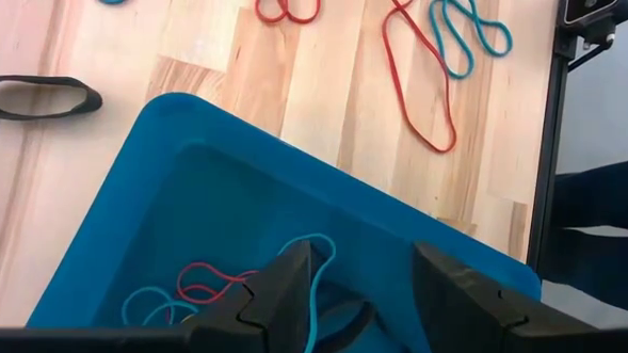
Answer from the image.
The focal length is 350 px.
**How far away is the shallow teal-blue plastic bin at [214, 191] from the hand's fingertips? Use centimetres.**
Distance is 14.5cm.

